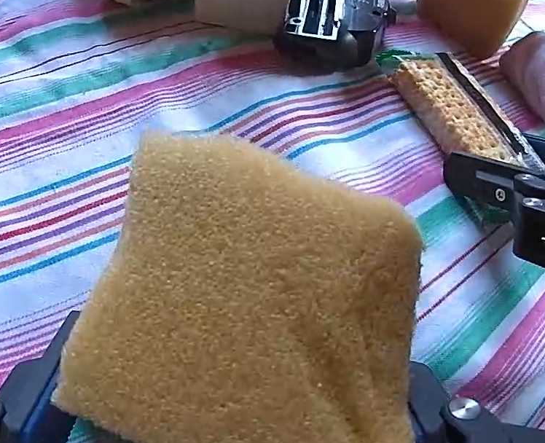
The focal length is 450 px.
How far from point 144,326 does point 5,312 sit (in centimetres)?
7.7

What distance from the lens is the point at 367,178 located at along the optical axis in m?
0.183

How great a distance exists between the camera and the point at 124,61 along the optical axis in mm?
193

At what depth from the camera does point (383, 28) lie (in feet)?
0.726

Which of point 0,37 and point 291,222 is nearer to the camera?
point 291,222

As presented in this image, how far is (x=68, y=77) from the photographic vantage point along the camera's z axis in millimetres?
180

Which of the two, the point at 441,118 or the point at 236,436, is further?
the point at 441,118

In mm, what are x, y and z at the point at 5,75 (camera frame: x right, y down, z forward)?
(-124, -68, 175)

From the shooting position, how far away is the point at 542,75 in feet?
0.732

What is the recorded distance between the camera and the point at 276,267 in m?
0.078

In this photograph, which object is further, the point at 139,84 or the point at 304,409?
the point at 139,84

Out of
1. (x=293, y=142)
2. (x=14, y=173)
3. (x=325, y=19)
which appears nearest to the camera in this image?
(x=14, y=173)

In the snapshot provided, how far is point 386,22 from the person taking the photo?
0.224 m

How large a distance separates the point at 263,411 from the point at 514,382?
0.127 meters

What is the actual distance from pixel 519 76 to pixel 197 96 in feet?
0.657

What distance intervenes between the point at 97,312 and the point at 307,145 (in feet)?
0.417

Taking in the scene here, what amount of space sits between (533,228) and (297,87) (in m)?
0.125

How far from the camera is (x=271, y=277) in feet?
0.255

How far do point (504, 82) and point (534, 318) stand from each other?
0.541ft

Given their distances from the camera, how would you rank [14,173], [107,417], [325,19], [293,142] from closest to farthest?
[107,417] < [14,173] < [293,142] < [325,19]

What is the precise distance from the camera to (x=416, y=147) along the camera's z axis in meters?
0.200

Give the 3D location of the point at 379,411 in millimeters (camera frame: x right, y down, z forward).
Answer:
(20, 34, 74)

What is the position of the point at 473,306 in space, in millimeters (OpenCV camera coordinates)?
(79, 33, 160)
